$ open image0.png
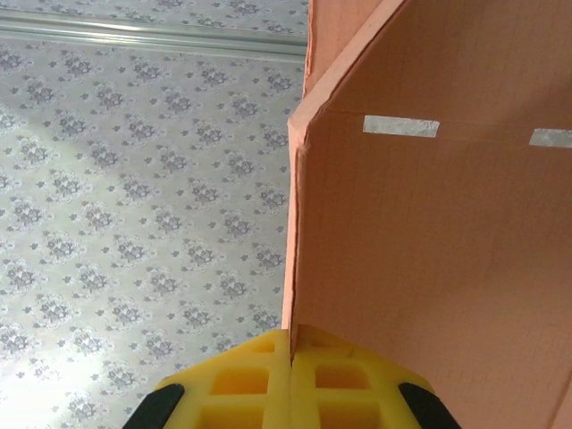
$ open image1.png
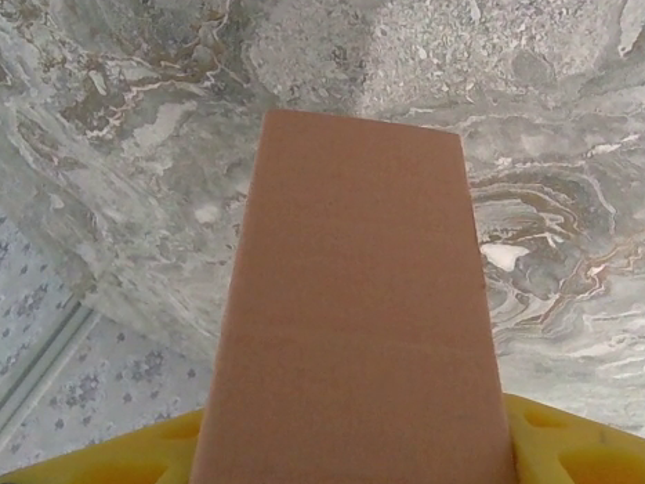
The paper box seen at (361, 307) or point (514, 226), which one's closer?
The paper box seen at (361, 307).

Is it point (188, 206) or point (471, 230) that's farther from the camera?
Point (188, 206).

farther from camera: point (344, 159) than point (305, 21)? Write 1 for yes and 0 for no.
0

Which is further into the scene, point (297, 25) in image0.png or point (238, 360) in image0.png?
Point (297, 25) in image0.png.

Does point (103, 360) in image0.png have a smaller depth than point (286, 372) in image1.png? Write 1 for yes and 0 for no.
0

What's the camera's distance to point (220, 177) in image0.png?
67.0cm.

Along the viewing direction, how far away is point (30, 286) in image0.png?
63.3cm.

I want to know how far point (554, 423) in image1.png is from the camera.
7.8cm.

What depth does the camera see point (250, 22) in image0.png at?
63.6cm.

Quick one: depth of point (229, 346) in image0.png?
64.9cm.

